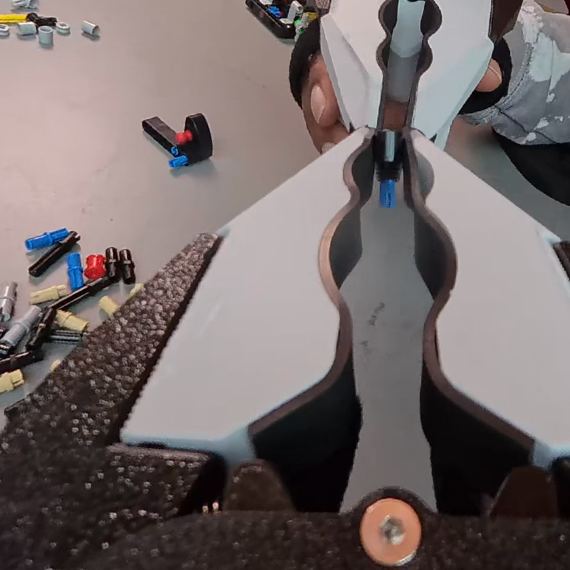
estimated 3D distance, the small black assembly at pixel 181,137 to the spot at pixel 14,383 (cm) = 14.2
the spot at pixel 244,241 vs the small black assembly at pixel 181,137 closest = spot at pixel 244,241
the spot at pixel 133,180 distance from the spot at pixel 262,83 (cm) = 13.7
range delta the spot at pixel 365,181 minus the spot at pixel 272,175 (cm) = -18.2
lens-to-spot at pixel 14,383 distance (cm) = 20.7
